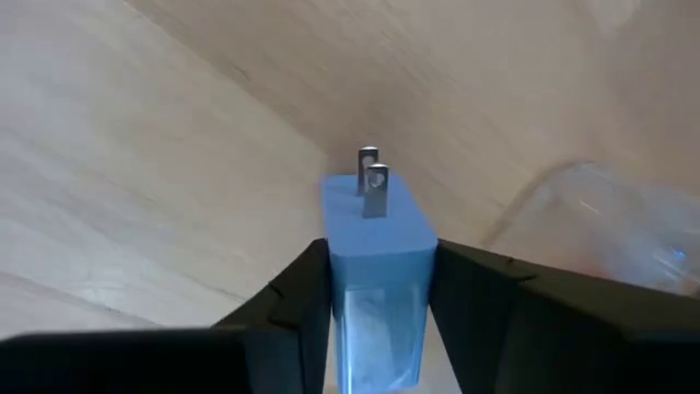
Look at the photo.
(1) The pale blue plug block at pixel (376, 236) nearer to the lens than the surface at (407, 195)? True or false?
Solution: true
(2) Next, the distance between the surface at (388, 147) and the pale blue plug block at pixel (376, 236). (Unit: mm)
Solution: 47
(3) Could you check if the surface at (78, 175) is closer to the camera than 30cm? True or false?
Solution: true
